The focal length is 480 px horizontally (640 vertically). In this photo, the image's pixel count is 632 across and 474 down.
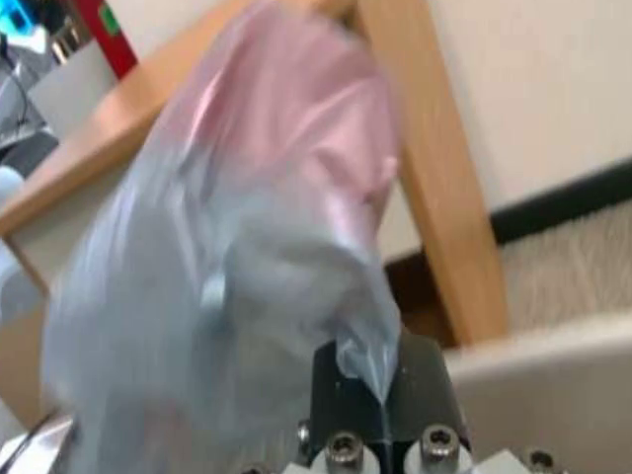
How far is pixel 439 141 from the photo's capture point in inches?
18.79

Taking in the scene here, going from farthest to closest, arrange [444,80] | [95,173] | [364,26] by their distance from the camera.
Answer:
[444,80]
[95,173]
[364,26]

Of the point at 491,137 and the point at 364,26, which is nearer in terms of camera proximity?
the point at 364,26

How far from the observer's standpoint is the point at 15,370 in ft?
3.642

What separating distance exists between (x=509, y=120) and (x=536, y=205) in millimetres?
118

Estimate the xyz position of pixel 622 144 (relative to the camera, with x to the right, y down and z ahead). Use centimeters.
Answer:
(43.7, -9.9, 67.4)

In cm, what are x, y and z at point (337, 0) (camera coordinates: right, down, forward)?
(1.4, -11.0, 30.8)

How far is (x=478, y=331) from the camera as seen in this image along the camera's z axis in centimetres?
44.8

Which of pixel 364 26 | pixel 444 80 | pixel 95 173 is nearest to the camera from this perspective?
pixel 364 26

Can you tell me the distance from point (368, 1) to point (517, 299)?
1.584 feet

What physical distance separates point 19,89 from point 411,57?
6.176 ft

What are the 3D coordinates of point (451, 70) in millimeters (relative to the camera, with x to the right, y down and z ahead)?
(189, -172, 673)

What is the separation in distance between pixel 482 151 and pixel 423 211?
0.391m

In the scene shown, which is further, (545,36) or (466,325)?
(545,36)

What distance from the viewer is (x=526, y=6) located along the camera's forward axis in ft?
2.032

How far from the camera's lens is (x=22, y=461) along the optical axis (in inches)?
40.77

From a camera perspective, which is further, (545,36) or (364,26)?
(545,36)

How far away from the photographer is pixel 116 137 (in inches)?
15.05

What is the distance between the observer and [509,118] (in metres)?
0.688

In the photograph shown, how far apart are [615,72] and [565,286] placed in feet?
0.733

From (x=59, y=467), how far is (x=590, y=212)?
3.445 feet

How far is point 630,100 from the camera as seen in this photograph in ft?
2.115

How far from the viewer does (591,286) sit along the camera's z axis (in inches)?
25.39
